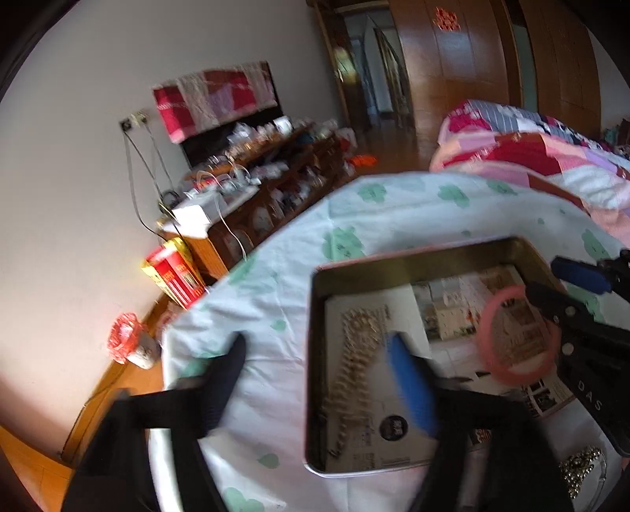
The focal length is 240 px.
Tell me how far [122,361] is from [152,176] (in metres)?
0.943

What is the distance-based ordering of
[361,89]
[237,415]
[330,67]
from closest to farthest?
[237,415]
[330,67]
[361,89]

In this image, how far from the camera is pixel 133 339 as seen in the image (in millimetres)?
831

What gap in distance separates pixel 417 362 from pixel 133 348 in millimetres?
1196

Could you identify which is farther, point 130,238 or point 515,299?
point 130,238

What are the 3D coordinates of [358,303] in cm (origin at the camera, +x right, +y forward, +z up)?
(3.6, 21.2, -2.8)

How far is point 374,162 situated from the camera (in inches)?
83.99

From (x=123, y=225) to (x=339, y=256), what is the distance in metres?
1.230

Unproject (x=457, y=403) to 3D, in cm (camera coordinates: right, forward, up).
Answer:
(4.6, 6.2, -4.4)

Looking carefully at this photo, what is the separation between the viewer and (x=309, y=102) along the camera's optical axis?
1973 millimetres

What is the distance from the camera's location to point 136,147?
0.867m

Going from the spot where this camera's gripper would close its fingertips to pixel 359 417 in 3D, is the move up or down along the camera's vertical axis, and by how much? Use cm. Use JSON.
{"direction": "down", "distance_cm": 6.3}

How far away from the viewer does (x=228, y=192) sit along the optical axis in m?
1.075

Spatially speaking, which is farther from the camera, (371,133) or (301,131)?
(371,133)

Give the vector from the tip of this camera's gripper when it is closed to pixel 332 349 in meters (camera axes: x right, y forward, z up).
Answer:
(0.012, 0.051, -0.026)

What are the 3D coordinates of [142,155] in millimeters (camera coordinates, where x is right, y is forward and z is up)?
(-916, 912, 606)

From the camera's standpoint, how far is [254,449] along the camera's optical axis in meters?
0.130

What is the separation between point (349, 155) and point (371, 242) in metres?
2.403

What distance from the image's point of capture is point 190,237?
101.5 cm

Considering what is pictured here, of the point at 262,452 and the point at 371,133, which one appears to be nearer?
the point at 262,452

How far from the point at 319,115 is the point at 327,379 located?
8.628 ft

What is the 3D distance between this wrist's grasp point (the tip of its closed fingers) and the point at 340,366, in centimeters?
5.6

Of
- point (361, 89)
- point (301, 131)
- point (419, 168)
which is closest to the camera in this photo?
point (301, 131)

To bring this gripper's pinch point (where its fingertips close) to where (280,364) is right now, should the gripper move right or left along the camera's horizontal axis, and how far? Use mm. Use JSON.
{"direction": "left", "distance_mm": 29}

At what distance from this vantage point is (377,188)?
346 mm

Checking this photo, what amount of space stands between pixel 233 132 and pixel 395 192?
132.0cm

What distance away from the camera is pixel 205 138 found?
1110 millimetres
